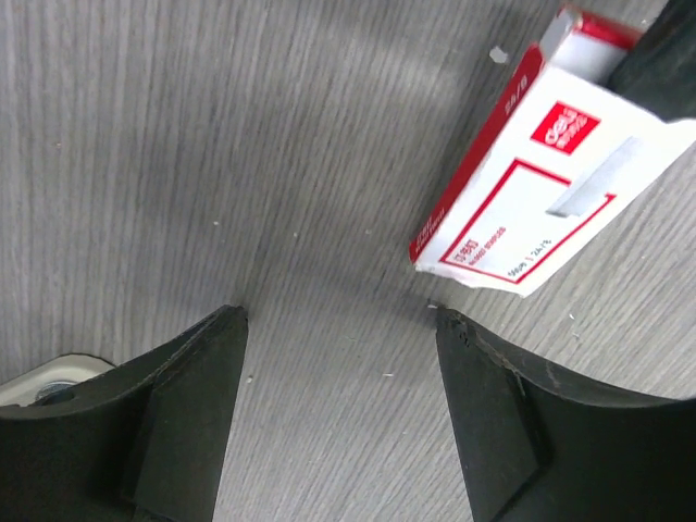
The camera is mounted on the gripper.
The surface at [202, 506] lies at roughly 4.1 inches from the camera.
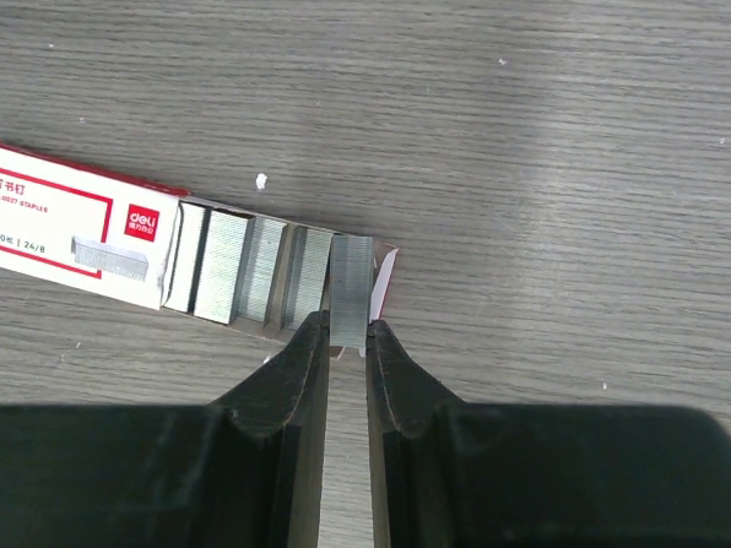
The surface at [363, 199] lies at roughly 6.0 inches from the camera.
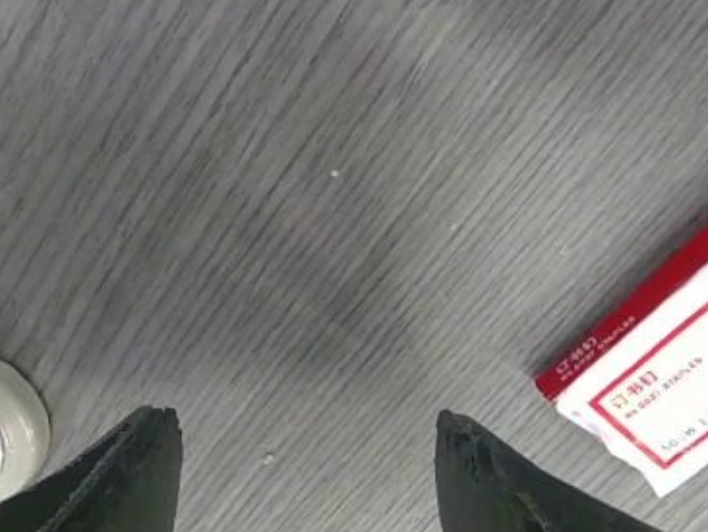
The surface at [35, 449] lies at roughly 6.1 inches from the camera.
